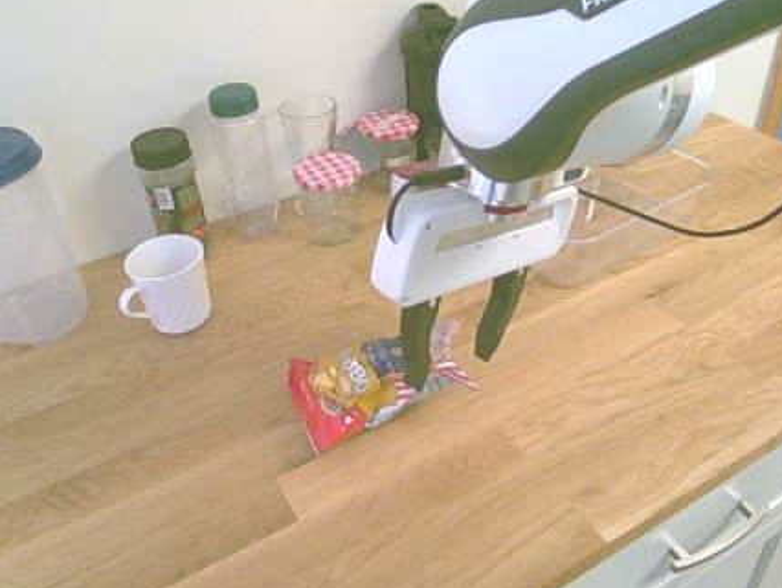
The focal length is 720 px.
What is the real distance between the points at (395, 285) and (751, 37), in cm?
27.6
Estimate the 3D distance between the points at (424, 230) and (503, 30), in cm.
16.8
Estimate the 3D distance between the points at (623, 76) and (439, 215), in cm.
19.6
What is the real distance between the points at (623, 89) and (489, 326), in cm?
33.7
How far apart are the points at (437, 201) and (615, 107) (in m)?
0.157
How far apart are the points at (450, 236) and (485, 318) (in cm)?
14.6
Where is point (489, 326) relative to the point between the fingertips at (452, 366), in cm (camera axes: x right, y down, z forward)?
3.4, -3.5, 1.1
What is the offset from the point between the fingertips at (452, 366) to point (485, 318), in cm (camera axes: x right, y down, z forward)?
3.1, -4.1, 1.3
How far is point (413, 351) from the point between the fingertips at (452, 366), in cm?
6.2
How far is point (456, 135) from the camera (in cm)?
39.1
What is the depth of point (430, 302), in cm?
55.0
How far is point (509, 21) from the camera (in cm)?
35.7
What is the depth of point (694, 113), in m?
0.424
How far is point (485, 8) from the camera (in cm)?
37.4
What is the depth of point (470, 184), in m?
0.514
